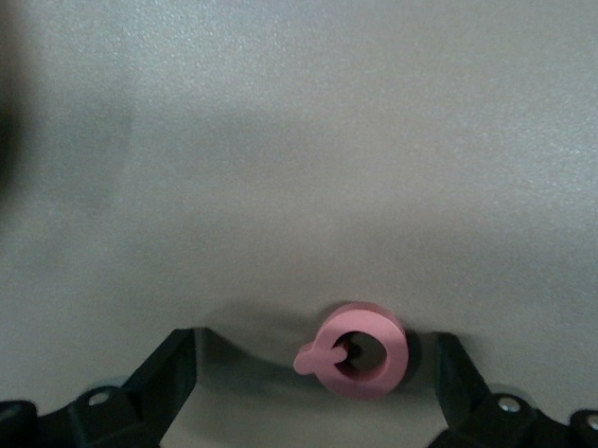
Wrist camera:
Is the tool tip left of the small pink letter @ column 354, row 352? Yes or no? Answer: yes
